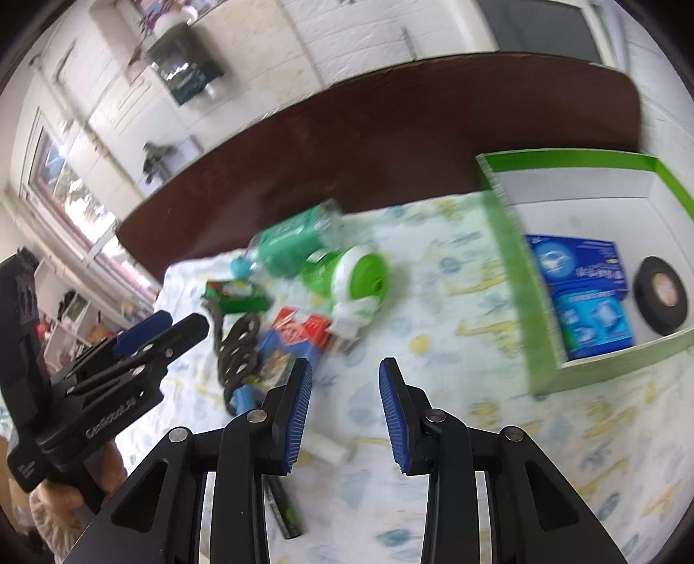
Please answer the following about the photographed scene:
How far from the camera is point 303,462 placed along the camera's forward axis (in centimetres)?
17.9

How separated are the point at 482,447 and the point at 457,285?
17.6cm

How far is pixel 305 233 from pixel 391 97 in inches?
6.05

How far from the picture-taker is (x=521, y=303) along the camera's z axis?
0.169 m

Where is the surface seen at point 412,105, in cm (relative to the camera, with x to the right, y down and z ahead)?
(5.9, -16.9, 18.7)

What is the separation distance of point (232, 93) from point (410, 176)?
0.687 m

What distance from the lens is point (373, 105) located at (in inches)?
7.59

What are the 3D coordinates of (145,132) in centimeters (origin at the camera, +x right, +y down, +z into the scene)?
(-71.5, -58.4, 61.4)

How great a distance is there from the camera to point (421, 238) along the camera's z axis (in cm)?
26.4

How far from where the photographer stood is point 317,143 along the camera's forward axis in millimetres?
230

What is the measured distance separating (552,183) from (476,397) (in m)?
0.232

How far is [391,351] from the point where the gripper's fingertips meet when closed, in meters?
0.088

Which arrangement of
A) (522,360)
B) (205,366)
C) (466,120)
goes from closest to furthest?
(522,360) → (466,120) → (205,366)

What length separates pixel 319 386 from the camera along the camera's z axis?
0.705ft

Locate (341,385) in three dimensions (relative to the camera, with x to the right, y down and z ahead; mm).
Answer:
(-3, 71, 209)

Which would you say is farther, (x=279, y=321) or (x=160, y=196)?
(x=160, y=196)

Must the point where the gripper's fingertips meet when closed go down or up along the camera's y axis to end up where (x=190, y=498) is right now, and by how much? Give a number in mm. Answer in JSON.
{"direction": "down", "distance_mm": 17}

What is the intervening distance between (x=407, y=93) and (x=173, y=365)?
42.3cm

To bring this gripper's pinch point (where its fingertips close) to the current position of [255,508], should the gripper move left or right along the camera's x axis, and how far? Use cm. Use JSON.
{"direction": "left", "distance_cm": 2.2}

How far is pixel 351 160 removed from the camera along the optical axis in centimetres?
24.2

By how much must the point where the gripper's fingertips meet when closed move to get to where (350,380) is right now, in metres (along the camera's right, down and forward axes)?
(0.003, 0.031, 0.079)

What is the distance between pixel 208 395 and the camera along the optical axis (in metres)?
0.254

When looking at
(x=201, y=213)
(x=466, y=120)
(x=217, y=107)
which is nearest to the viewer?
(x=466, y=120)

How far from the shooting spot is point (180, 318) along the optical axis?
37.1 cm

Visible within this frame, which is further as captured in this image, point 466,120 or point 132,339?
point 466,120

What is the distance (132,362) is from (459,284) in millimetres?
247

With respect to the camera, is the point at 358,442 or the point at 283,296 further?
the point at 283,296
